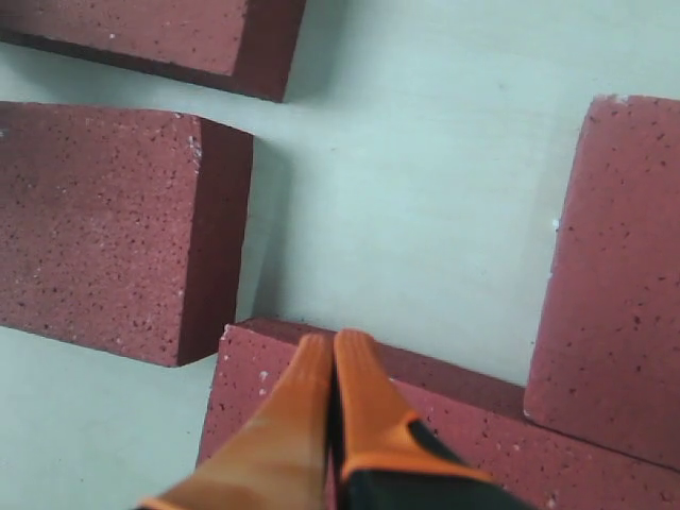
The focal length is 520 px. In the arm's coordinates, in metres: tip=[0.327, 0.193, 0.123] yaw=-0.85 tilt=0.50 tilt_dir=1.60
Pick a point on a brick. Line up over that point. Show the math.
Brick: pixel (123, 202)
Where the gripper would land: (445, 290)
Offset right in the image ≈ -0.146 m
Offset up in the image ≈ 0.039 m
Image right, in the arm's axes = (cos(yaw), sin(yaw)) = (cos(-0.85), sin(-0.85)) = (0.660, -0.751)
Image up, in the arm's axes = (-sin(yaw), cos(yaw)) = (0.751, 0.660)
Move = offset right × image right + offset up × image up = -0.146 × (0.660, -0.751) + 0.039 × (0.751, 0.660) = (-0.067, 0.135) m
New position = tip + move = (0.327, 0.193) + (-0.067, 0.135) = (0.260, 0.328) m
Length of the move = √((-0.067)² + 0.135²) = 0.151 m
Lined up before the move (within 0.02 m)? 0.151 ≥ 0.02, so no
